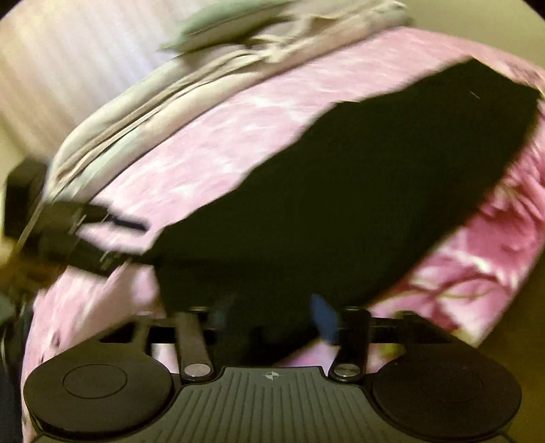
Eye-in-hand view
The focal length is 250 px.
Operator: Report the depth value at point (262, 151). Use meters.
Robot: About 0.382 m from the camera.
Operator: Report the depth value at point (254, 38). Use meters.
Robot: About 0.555 m from the camera.
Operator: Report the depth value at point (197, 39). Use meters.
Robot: About 0.513 m from the camera.
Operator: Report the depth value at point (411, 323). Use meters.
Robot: About 0.073 m from the camera.
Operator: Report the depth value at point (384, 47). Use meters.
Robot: About 0.512 m from the camera.
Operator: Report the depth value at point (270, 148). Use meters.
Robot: About 0.376 m from the camera.
